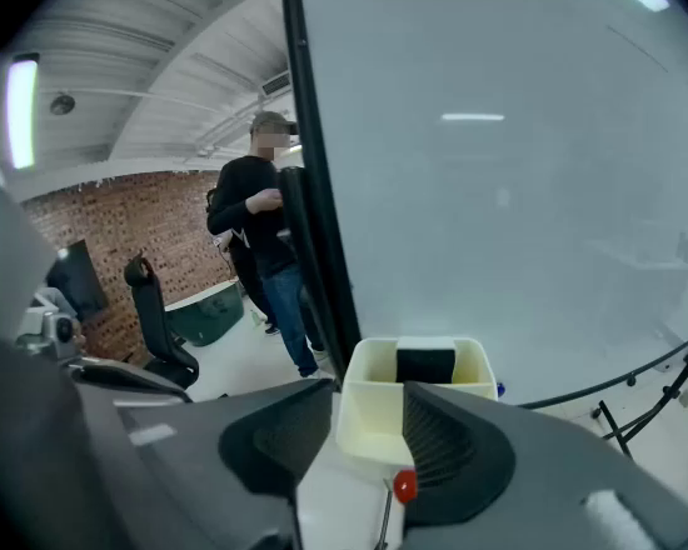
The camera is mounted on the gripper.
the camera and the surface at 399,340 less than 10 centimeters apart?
No
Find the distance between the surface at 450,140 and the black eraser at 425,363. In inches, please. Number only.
7.0
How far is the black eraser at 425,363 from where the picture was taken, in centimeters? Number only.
15.1
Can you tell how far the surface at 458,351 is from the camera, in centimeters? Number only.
14.6
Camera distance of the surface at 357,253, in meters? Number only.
0.146
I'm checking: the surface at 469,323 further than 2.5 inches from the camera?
Yes
